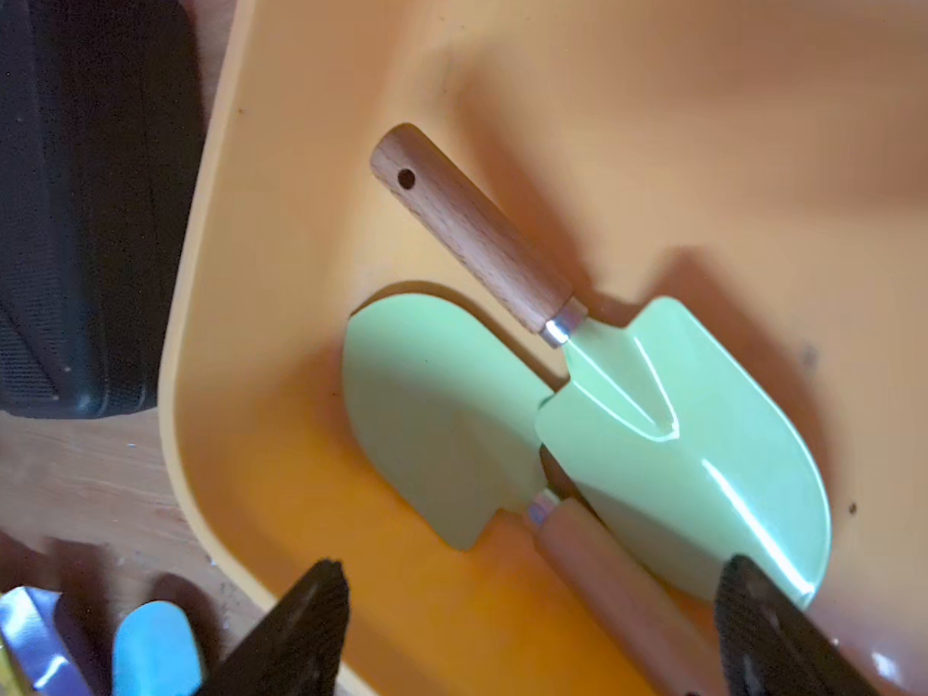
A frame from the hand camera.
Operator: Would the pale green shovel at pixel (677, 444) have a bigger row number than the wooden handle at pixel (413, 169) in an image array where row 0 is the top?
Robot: Yes
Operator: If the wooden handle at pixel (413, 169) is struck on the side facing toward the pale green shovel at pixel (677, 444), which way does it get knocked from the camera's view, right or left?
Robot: Left
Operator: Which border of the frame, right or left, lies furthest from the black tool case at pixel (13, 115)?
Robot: Right
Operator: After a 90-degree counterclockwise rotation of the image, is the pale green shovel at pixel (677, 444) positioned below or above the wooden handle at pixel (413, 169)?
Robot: Above
